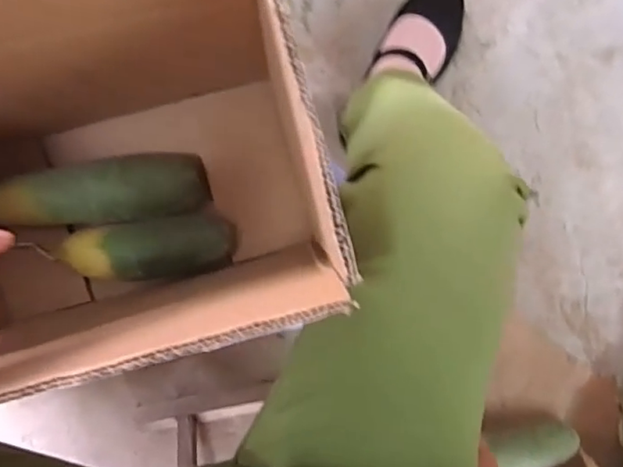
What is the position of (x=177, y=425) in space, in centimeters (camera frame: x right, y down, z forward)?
(-17.5, 25.3, 71.3)

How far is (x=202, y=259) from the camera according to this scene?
1.853 ft

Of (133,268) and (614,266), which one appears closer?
(133,268)

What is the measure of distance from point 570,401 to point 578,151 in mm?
349

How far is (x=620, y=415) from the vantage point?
74.3 centimetres

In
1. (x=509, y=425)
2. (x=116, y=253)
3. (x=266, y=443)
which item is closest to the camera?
(x=266, y=443)

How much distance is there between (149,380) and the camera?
2.428ft

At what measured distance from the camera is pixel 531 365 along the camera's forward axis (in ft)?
2.459

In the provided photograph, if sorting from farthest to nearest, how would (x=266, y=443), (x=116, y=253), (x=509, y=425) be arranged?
1. (x=509, y=425)
2. (x=116, y=253)
3. (x=266, y=443)

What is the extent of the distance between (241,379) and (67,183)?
35.1 centimetres

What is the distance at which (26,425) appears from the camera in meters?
0.741

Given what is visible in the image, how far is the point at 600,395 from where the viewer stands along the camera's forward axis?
29.88 inches

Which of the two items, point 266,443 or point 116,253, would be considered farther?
point 116,253

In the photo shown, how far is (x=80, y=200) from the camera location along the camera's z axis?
528 mm

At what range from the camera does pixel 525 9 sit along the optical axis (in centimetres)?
74.1

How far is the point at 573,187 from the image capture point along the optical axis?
0.752 metres

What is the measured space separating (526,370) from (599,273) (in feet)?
0.565

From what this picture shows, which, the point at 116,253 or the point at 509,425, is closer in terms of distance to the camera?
the point at 116,253

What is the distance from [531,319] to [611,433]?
7.84 inches

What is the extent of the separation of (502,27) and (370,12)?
17.8 centimetres

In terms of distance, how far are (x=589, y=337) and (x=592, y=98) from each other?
329 mm

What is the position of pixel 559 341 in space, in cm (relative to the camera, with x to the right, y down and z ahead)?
(34.9, 15.4, 76.2)

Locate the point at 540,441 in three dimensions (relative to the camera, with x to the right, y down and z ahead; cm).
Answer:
(30.3, 27.7, 70.7)
